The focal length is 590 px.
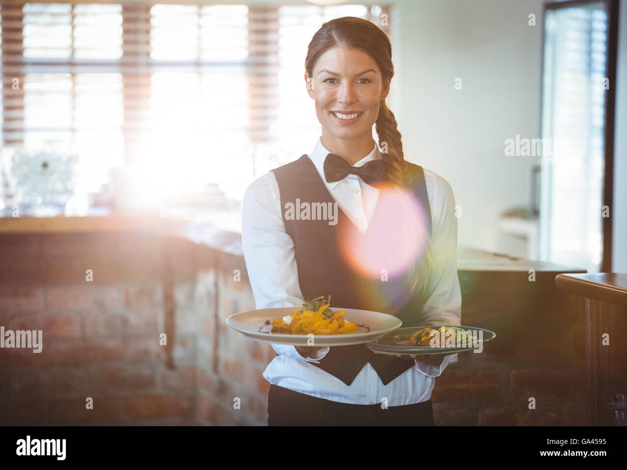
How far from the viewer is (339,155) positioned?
103cm

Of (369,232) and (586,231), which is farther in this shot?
(586,231)

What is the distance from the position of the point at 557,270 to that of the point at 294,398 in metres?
0.73

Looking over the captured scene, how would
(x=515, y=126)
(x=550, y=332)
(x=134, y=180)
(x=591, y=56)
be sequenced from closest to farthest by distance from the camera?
(x=550, y=332)
(x=134, y=180)
(x=591, y=56)
(x=515, y=126)

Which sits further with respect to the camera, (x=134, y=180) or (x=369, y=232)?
(x=134, y=180)

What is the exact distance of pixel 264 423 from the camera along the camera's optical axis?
1.59m

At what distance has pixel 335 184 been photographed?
1030 millimetres

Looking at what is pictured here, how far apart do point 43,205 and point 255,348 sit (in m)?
0.80

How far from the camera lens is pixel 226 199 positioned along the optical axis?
3566 mm

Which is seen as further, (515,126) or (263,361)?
(515,126)

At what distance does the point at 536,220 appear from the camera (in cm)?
381

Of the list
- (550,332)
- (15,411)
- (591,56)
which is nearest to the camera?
(550,332)

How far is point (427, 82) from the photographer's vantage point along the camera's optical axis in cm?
429

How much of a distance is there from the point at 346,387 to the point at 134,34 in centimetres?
406

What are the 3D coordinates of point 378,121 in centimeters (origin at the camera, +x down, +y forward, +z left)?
(-20, 104, -12)

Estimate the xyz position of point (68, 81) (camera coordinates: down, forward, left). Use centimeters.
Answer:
(-116, 445, 185)

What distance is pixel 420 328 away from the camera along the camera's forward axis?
39.0 inches

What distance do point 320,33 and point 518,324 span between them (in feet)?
2.83

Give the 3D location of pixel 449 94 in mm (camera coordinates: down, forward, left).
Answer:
(-1016, 4246, -979)

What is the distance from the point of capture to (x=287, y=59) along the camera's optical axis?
4413 millimetres

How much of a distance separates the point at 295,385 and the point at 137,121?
150 inches

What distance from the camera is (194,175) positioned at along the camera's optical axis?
4520mm

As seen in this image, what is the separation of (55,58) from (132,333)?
3.31 meters
